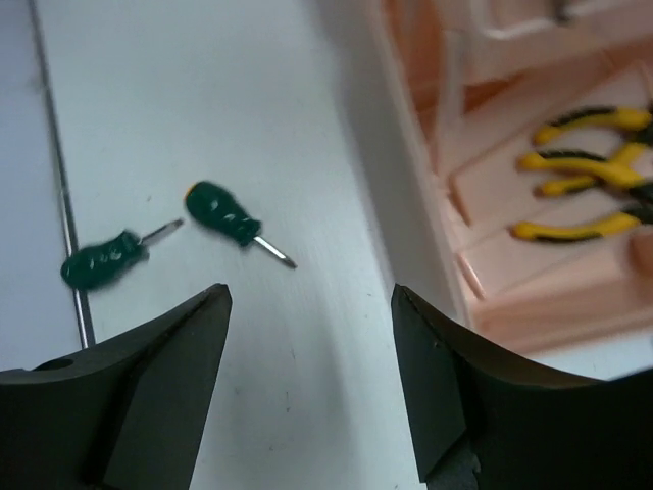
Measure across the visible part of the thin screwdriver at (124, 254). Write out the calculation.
Real span ~ 2.7 cm
Edges: (116, 235), (130, 267)
Apparent span = sqrt((130 - 116)**2 + (267 - 235)**2) = 35 px
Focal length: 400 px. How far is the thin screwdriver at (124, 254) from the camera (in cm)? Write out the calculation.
Distance from the camera = focal length * real span / apparent span = 400 * 2.7 / 35 = 30.9 cm
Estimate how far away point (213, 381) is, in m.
0.134
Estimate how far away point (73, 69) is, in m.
0.343
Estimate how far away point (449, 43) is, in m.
0.173
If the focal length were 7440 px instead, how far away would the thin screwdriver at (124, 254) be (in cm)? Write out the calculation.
Distance from the camera = focal length * real span / apparent span = 7440 * 2.7 / 35 = 573.9 cm
